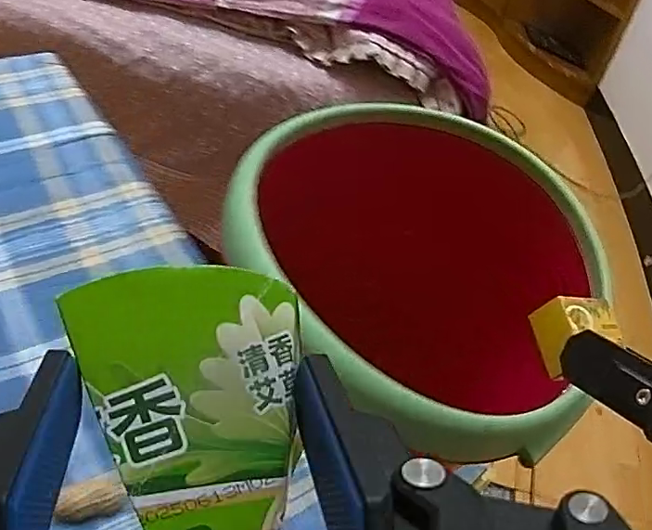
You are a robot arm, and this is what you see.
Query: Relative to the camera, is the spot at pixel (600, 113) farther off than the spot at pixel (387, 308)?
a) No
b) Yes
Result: b) Yes
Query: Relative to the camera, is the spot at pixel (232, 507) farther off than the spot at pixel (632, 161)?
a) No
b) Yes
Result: a) No
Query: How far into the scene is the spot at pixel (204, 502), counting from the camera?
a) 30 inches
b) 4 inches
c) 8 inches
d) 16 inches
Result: b) 4 inches
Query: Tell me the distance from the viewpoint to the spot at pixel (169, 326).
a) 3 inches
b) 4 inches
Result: b) 4 inches
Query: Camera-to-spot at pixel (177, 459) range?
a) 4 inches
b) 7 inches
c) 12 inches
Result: a) 4 inches
